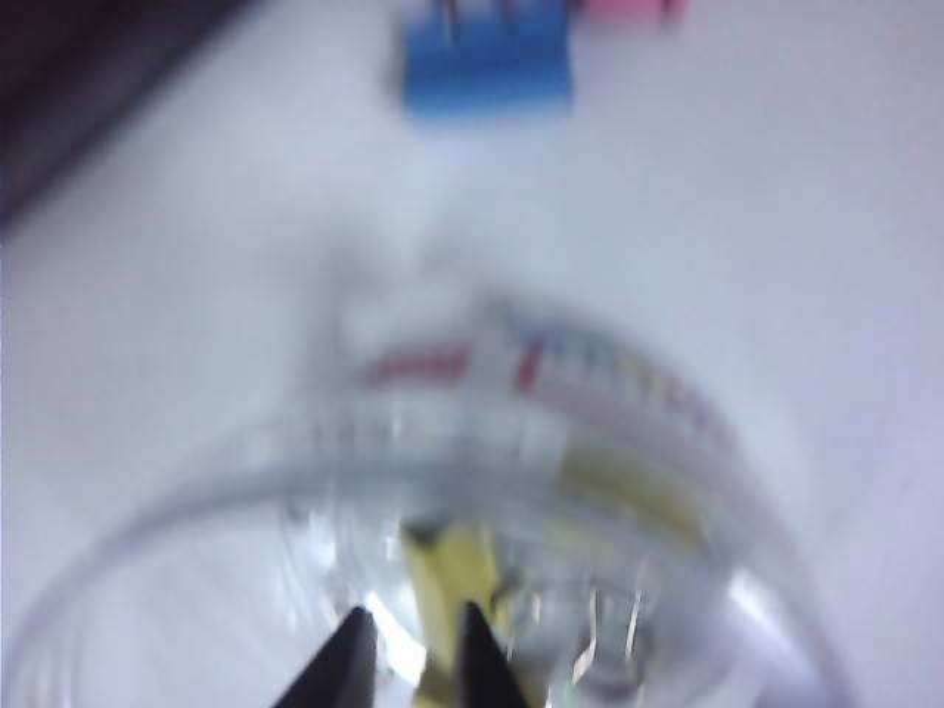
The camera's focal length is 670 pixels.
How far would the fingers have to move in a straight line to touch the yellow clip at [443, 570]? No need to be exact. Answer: Estimated at 4cm.
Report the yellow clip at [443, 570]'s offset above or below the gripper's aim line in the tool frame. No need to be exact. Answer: Move the gripper 2cm down.
